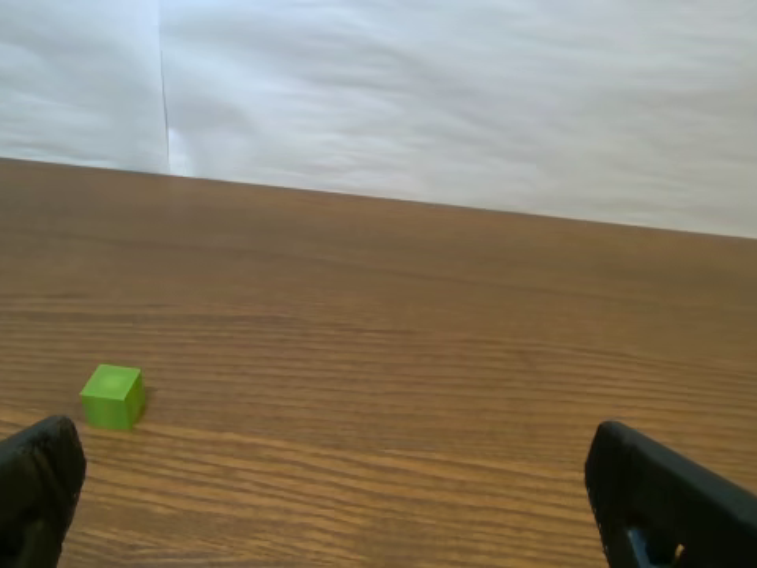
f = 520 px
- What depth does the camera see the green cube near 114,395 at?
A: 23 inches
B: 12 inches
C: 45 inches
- B
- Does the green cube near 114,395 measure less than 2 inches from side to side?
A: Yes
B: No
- A
